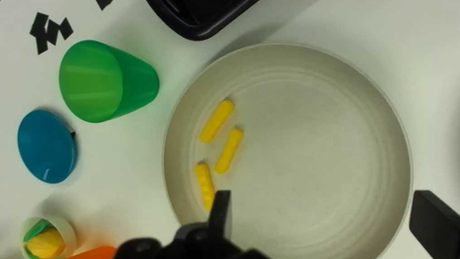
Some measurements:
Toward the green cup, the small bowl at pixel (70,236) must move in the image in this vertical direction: up.
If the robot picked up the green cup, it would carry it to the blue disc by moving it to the left in the frame.
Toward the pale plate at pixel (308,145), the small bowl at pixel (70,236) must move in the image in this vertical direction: up.
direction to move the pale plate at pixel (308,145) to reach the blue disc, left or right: left
